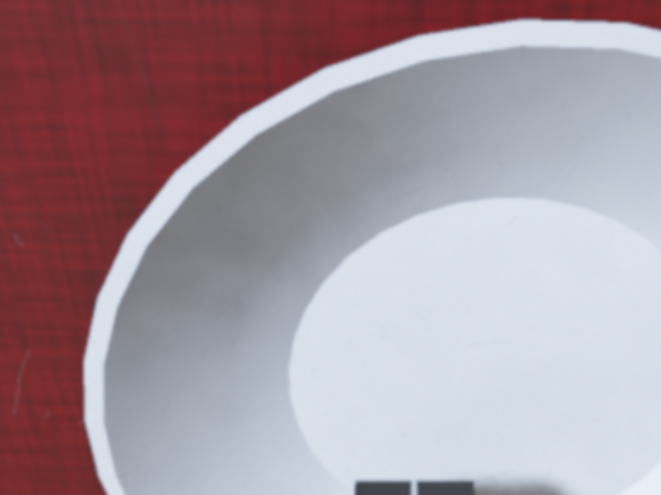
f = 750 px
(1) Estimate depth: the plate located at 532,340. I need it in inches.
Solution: 5.6 in
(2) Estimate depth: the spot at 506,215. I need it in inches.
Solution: 5.1 in
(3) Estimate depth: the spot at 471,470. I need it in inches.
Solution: 6.2 in
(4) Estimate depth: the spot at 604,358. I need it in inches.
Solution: 5.6 in
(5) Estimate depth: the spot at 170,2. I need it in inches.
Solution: 4.9 in
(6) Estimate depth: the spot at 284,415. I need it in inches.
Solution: 6.0 in
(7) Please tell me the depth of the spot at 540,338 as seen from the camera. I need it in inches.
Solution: 5.5 in
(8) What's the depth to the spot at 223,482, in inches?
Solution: 5.9 in
